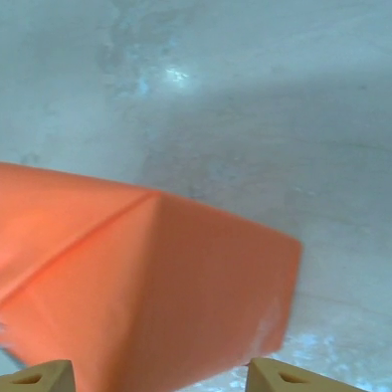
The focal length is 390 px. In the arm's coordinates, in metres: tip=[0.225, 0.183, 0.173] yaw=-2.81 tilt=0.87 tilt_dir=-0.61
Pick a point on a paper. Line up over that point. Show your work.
Paper: pixel (140, 288)
Spot straight below the gripper: (322, 341)
Error right in the image ≈ -0.017 m
Error up in the image ≈ 0.022 m
Image right, in the arm's axes = (cos(yaw), sin(yaw)) = (cos(-2.81), sin(-2.81)) = (-0.946, -0.326)
Image up, in the arm's axes = (-sin(yaw), cos(yaw)) = (0.326, -0.946)
Move = error right × image right + error up × image up = -0.017 × (-0.946, -0.326) + 0.022 × (0.326, -0.946) = (0.023, -0.015) m
Target = tip + move = (0.225, 0.183) + (0.023, -0.015) = (0.248, 0.168) m
Distance to move = √(0.023² + (-0.015)²) = 0.027 m
Lined up before the move (within 0.02 m)? 0.027 ≥ 0.02, so no
